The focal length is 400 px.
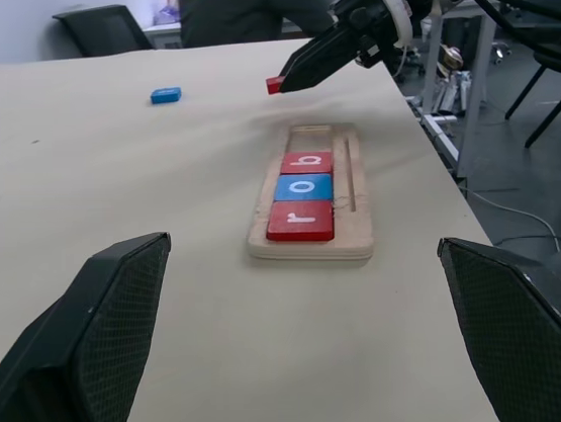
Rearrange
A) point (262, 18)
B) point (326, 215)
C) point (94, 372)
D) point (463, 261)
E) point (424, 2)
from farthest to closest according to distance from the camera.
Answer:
point (262, 18)
point (424, 2)
point (326, 215)
point (463, 261)
point (94, 372)

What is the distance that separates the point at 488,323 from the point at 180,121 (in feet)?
1.15

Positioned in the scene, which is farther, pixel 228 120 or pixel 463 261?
pixel 228 120

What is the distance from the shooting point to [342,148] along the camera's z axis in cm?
28.1

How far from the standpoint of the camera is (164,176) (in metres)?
0.28

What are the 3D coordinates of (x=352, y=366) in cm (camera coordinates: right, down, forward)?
(2.5, 5.4, 13.5)

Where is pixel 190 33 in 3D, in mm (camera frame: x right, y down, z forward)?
(-240, -471, 1061)

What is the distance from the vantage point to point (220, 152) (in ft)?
1.02

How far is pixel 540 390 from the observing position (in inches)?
2.51

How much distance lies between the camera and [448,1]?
1.022ft

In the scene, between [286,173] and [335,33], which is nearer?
[286,173]

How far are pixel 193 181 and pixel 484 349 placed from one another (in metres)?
0.22

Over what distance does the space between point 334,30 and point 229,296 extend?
23.5 cm

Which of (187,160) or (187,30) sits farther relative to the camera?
(187,30)

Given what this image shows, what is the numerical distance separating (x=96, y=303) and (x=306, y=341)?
99 mm

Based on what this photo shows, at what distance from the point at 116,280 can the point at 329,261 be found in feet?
0.43

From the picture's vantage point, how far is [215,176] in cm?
27.6

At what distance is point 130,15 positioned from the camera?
3.828ft

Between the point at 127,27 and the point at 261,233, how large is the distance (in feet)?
3.77

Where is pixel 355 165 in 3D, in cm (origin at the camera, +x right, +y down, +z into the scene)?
(4.8, -2.9, 25.6)

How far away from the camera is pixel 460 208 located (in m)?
0.22

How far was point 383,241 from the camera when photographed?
0.656 feet

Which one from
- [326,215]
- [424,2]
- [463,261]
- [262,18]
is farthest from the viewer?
[262,18]
